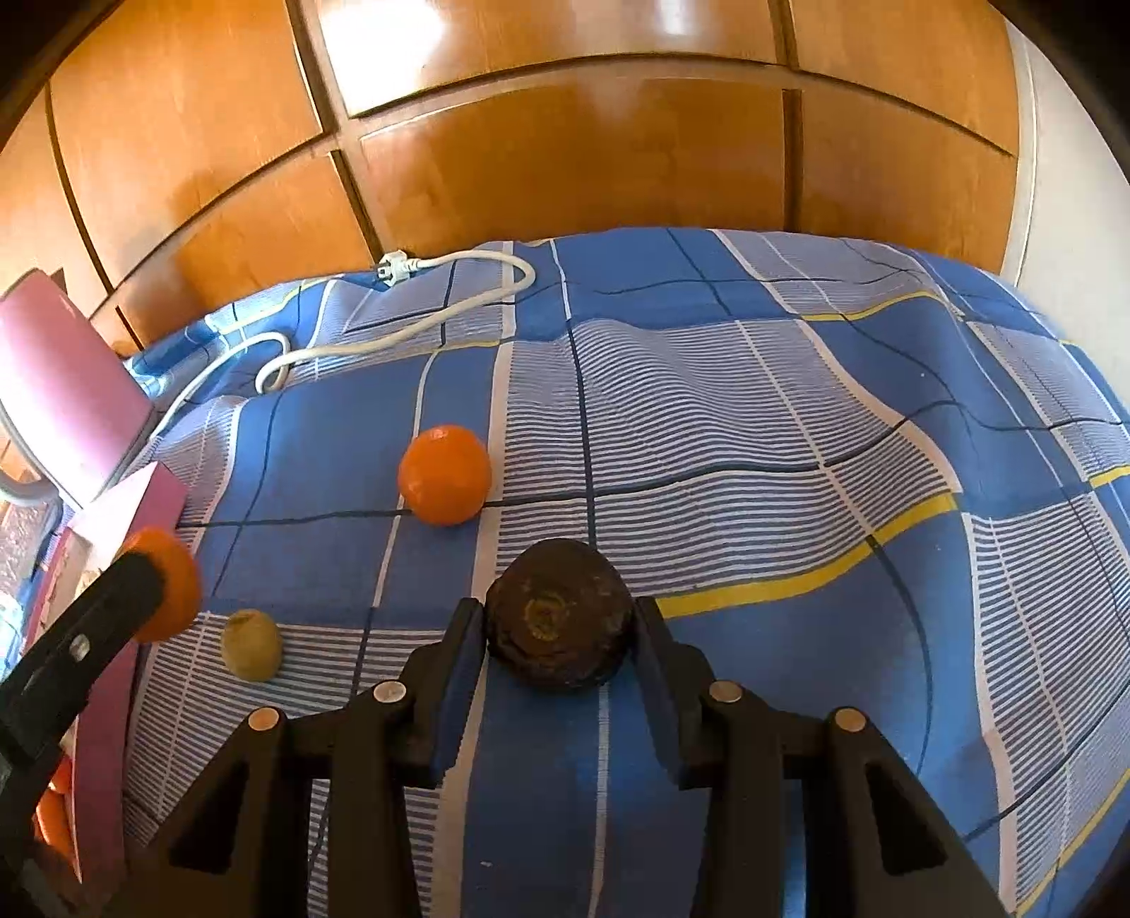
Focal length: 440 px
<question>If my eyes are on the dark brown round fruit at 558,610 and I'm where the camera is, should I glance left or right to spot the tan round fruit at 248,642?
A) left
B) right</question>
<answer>A</answer>
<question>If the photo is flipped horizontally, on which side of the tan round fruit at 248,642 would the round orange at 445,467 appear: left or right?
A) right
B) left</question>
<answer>B</answer>
